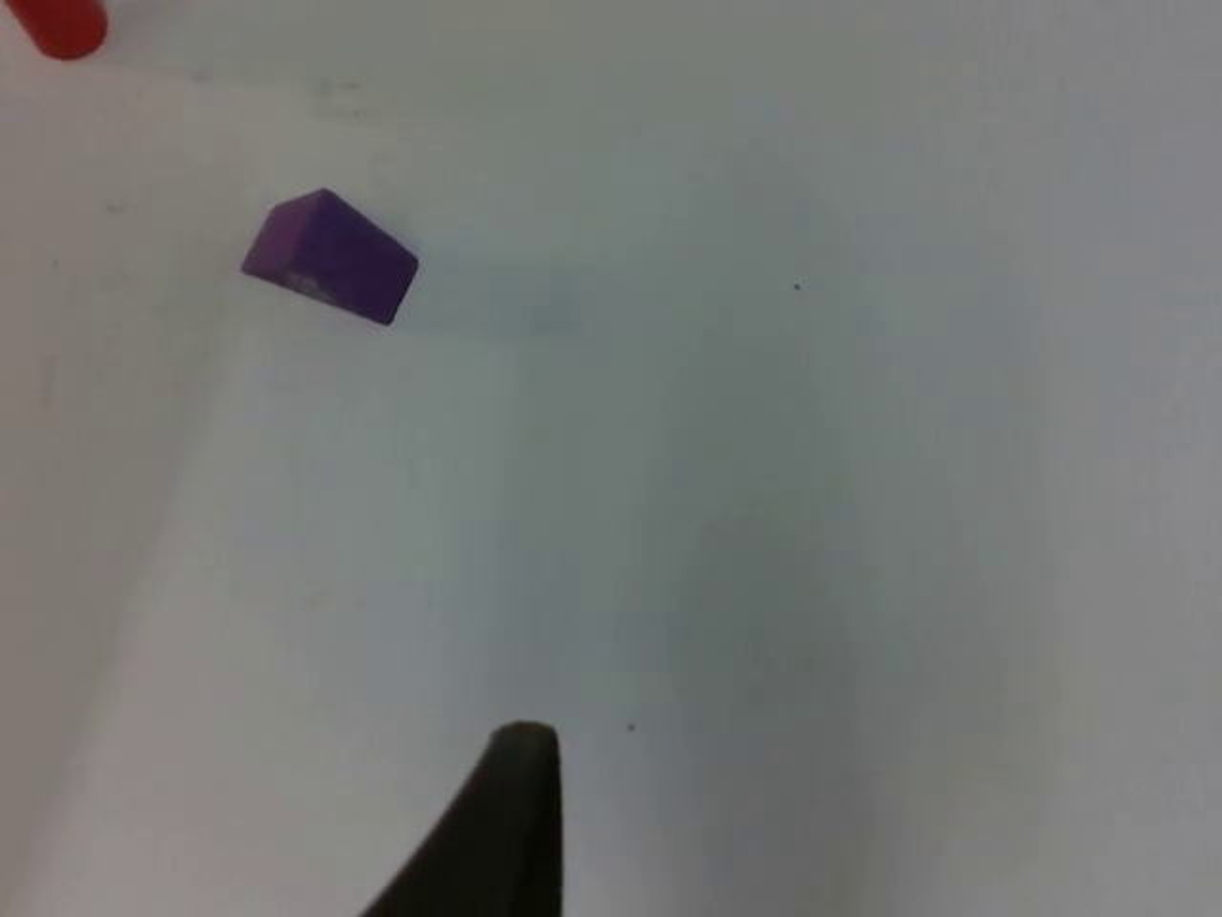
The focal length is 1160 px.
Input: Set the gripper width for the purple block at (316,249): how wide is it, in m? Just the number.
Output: 0.033
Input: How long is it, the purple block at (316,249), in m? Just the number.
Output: 0.055
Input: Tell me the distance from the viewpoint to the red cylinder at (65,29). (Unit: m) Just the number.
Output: 0.439
